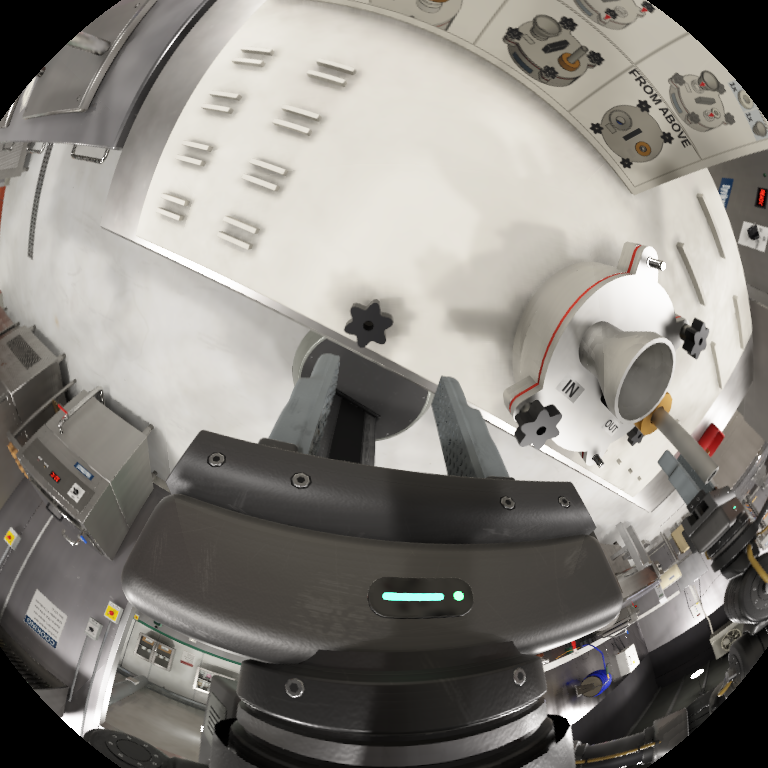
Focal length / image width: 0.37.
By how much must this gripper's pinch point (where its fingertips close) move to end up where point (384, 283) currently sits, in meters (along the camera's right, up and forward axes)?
(-0.002, 0.082, 0.071)

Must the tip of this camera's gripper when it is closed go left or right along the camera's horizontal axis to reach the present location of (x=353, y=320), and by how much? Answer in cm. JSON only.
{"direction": "left", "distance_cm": 2.6}

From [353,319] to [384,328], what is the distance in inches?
1.00

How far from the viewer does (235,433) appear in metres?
1.43

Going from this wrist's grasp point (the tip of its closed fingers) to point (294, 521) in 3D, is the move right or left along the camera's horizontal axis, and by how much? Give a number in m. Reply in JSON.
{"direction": "left", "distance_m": 0.019}

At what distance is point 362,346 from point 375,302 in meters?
0.04

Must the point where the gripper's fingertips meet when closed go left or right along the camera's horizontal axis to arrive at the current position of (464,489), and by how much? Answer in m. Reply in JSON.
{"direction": "right", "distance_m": 0.018}

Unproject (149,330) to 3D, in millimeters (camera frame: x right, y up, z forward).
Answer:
(-1244, 284, 1104)

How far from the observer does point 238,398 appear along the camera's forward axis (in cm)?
130.9

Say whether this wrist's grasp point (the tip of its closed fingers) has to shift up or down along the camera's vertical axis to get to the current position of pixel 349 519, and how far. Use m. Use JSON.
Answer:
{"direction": "down", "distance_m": 0.029}

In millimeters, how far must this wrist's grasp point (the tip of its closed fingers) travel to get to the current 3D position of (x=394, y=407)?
874

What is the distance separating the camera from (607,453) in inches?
13.18

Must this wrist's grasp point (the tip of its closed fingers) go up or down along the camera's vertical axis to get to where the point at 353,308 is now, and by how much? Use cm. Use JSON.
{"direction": "up", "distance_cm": 5.7}

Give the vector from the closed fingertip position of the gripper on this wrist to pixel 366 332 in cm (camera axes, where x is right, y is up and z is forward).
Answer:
(-1.6, 3.9, 6.7)

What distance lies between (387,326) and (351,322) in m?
0.03

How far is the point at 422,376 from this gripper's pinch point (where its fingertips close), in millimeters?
121

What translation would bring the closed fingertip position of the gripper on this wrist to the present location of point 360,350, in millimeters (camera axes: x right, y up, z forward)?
(-25, 31, 115)

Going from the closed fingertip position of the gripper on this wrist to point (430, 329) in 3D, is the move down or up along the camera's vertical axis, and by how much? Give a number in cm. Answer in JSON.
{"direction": "up", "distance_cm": 4.7}

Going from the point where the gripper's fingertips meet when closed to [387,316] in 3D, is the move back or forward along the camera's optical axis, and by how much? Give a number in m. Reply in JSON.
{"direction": "forward", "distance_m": 0.063}

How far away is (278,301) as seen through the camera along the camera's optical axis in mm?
230
